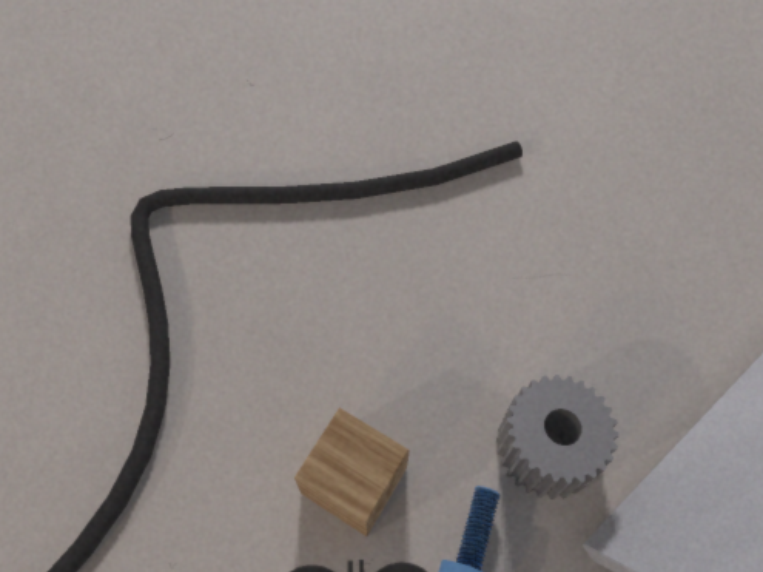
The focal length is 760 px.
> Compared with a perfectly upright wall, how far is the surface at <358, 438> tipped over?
90°
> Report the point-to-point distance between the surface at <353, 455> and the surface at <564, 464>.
59 millimeters
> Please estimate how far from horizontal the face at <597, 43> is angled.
0°
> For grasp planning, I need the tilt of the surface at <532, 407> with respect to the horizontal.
0°
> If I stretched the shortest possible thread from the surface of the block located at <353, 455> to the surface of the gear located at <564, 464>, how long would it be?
29 millimeters
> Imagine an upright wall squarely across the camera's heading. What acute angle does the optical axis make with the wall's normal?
64°
